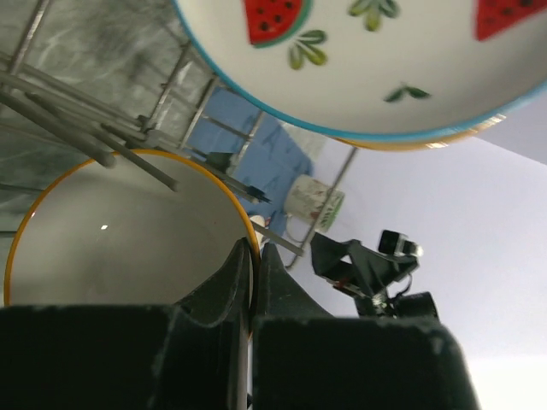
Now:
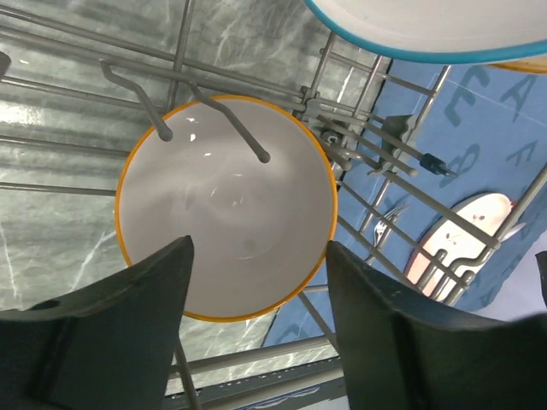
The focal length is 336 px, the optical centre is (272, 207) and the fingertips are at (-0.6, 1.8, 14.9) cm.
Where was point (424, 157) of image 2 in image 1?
[249, 189]
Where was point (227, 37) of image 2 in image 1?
[55, 45]
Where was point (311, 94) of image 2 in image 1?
[150, 124]
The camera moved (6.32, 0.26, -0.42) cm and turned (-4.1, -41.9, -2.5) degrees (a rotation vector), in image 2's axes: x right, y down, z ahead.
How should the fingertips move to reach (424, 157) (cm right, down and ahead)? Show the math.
Match in image 1: (249, 189)
Lens distortion: small
Corrected for the turn = (249, 189) rotated by (4.1, 41.9, 2.5) degrees = (537, 161)
Shift in x = 537 - 424 = 113 px
Pixels from centre = 537 - 272 = 265 px
Depth = (focal length * move right - pixels from centre * move ahead) / shift = (336 * 6.32 - 265 * (-0.42)) / 113 = (2123.52 - (-111.3)) / 113 = 2234.82 / 113 = 19.8 cm
Right of the camera = (x - centre x) * depth / focal length = (424 - 272) * 19.8 / 336 = 9.0 cm
Down from the camera = (y - centre y) * depth / focal length = (157 - 207) * 19.8 / 336 = -2.9 cm
From the fingertips = (right, down, depth) - fingertips = (9.0, -2.9, 19.8) - (-0.6, 1.8, 14.9) = (9.6, -4.7, 4.9) cm
Between the fingers? no
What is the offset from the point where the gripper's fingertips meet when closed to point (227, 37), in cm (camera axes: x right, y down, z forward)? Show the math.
Match in image 1: (55, 45)
Lens distortion: small
Corrected for the turn = (55, 45) rotated by (4.1, 41.9, 2.5) degrees = (330, 37)
Shift in x = 330 - 227 = 103 px
Pixels from centre = 330 - 272 = 58 px
Depth = (focal length * move right - pixels from centre * move ahead) / shift = (336 * 6.32 - 58 * (-0.42)) / 103 = (2123.52 - (-24.36)) / 103 = 2147.88 / 103 = 20.9 cm
Right of the camera = (x - centre x) * depth / focal length = (227 - 272) * 20.9 / 336 = -2.8 cm
Down from the camera = (y - centre y) * depth / focal length = (37 - 207) * 20.9 / 336 = -10.6 cm
From the fingertips = (right, down, depth) - fingertips = (-2.8, -10.6, 20.9) - (-0.6, 1.8, 14.9) = (-2.2, -12.4, 6.0) cm
Between the fingers? no
